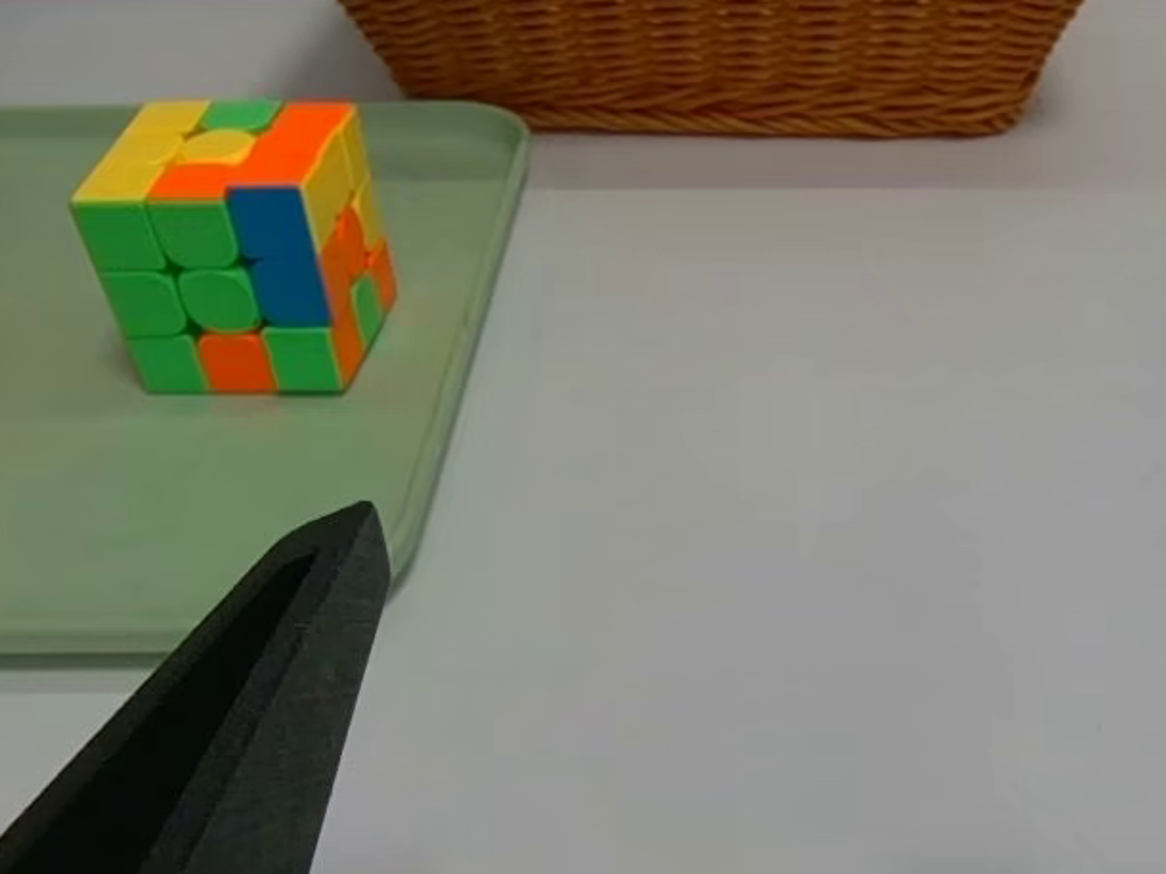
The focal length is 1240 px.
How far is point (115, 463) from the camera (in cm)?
30.5
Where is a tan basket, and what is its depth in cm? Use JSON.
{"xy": [631, 16], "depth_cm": 41.1}
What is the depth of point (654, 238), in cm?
39.5
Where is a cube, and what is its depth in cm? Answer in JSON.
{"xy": [224, 197], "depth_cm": 28.7}
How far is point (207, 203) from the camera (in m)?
0.287
